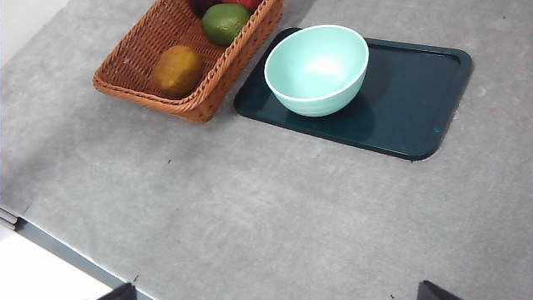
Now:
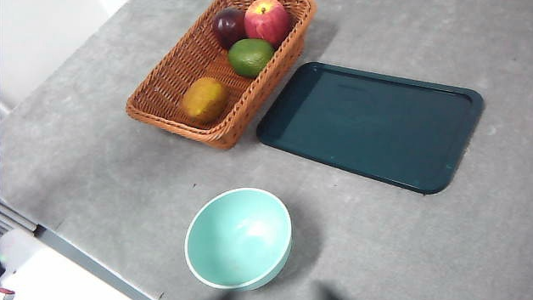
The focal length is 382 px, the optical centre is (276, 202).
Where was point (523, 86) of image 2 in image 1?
[513, 44]
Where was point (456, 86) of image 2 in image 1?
[443, 47]
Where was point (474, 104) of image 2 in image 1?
[462, 65]
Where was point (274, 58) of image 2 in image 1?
[250, 22]
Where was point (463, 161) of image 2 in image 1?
[452, 124]
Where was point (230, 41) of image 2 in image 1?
[203, 7]
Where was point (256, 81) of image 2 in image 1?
[231, 46]
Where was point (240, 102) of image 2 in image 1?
[214, 69]
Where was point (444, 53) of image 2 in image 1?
[430, 14]
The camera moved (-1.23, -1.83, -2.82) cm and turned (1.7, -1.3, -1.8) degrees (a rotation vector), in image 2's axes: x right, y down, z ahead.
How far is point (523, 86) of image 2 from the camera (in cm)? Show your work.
In image 1: (513, 44)
Lens distortion: small
Without the rotation = (513, 44) rotated by (-1.7, 1.3, 1.8) degrees = (527, 63)
Parallax in y = 63 − 86 = -23 px
Pixels from centre = 63 − 202 = -139 px
Depth = (focal length × move down − pixels from centre × move ahead) / parallax = (382 × (-1.83) − (-139) × (-2.82)) / (-23) = (-699.06 − 391.98) / (-23) = -1091.04 / (-23) = 47.4 cm
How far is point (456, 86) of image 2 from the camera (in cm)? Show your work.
In image 1: (443, 47)
Lens distortion: small
Without the rotation = (443, 47) rotated by (-1.7, 1.3, 1.8) degrees = (456, 64)
Parallax in y = 64 − 86 = -22 px
Pixels from centre = 64 − 202 = -138 px
Depth = (focal length × move down − pixels from centre × move ahead) / parallax = (382 × (-1.83) − (-138) × (-2.82)) / (-22) = (-699.06 − 389.16) / (-22) = -1088.22 / (-22) = 49.5 cm
